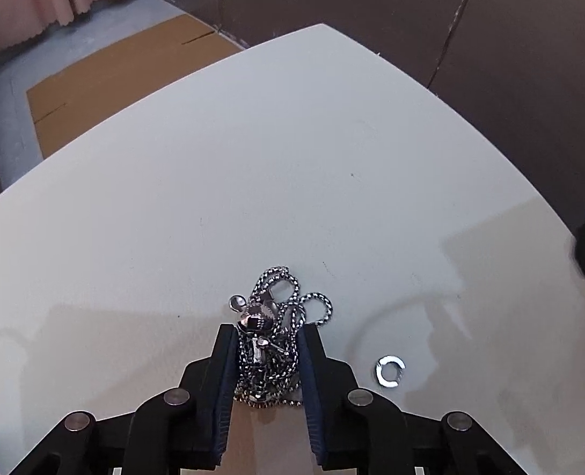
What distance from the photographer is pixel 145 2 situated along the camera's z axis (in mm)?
1087

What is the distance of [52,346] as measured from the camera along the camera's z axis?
0.365 ft

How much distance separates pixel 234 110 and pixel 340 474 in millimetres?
188

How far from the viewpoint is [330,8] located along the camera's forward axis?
0.596 m

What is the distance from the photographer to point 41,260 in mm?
127

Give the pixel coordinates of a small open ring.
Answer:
[391, 370]

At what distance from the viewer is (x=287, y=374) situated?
0.384 feet

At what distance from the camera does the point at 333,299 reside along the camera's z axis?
5.36 inches

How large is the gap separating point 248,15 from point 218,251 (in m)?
0.935

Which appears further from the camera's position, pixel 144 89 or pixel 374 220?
pixel 144 89

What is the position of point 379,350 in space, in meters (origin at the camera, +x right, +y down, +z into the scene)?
(0.037, 0.046, 0.128)

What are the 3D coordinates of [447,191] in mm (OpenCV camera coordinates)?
(85, -26, 167)

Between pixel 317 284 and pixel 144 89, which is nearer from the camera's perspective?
pixel 317 284

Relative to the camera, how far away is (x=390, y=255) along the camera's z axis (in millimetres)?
147

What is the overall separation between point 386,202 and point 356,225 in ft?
0.073

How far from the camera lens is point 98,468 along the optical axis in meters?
0.053

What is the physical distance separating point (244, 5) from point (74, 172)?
2.970ft

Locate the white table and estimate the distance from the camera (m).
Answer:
(209, 176), 0.157 m

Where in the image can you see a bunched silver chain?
[282,315]
